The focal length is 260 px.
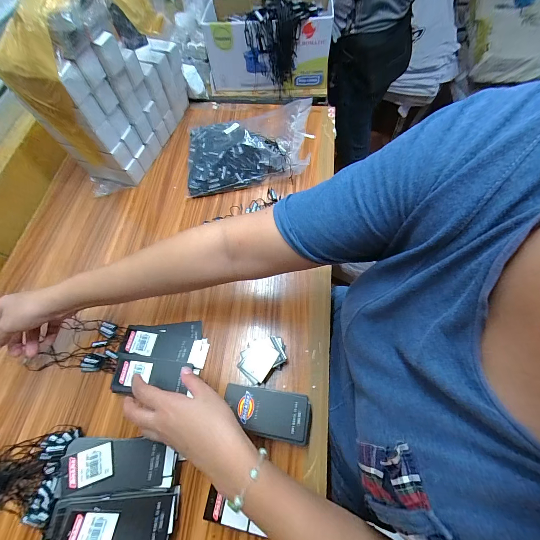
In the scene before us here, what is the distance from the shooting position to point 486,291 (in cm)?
15.9

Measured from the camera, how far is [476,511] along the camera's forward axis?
149 millimetres

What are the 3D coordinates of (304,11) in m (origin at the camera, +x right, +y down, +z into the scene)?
(0.070, -0.528, 0.532)

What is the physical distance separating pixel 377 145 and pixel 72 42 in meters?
1.898

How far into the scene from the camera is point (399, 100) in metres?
1.529

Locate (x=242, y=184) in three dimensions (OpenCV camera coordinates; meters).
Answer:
(-0.057, -0.176, 0.536)

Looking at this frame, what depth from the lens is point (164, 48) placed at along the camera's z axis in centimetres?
51.7

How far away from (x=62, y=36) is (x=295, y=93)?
0.476 meters

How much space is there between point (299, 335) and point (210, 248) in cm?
21.3

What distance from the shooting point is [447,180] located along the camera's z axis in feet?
0.557

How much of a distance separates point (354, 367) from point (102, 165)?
0.582 metres

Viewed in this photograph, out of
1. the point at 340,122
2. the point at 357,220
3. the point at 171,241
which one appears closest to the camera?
the point at 357,220

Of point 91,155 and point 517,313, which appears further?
point 91,155

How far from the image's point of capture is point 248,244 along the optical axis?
0.280 meters

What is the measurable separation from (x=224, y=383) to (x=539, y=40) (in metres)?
1.858

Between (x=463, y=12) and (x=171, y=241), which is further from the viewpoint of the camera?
(x=463, y=12)

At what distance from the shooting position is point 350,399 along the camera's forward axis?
0.336m

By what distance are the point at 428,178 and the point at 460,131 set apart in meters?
0.034

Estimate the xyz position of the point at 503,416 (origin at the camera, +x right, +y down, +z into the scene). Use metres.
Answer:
(0.132, 0.083, 0.148)

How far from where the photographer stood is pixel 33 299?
0.311 m

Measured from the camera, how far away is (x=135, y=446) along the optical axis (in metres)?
0.326

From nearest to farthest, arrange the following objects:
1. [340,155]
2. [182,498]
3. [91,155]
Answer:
[182,498] → [91,155] → [340,155]
